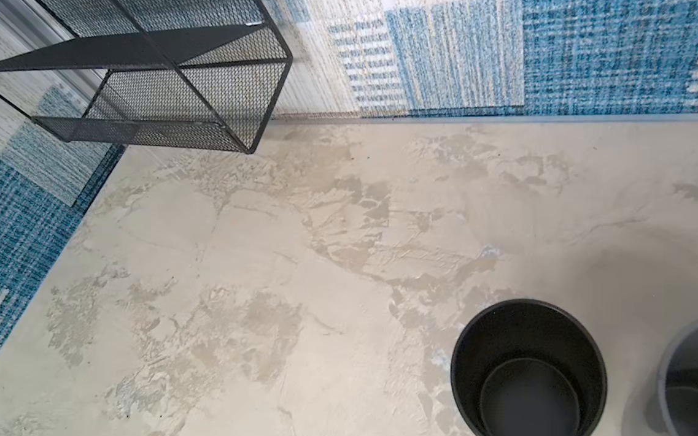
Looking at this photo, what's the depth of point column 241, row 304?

The depth is 17.2in.

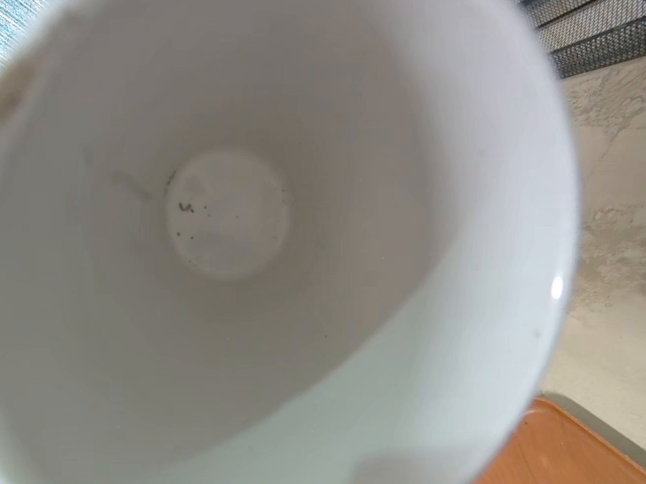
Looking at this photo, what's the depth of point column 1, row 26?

The depth is 20.9in.

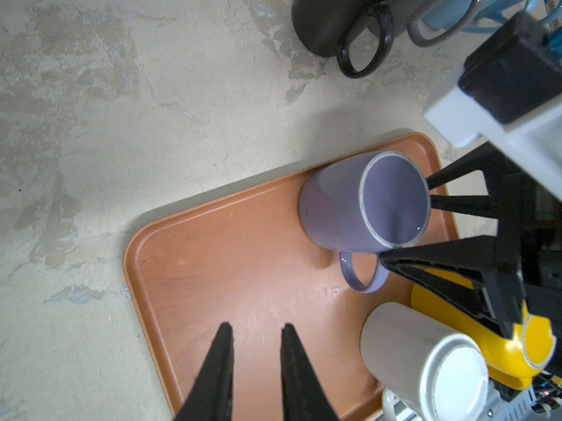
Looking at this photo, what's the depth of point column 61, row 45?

The depth is 7.4in.

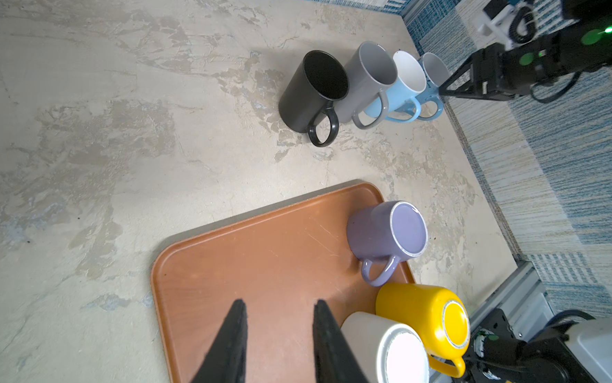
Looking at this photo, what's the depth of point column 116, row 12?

The depth is 12.3in.

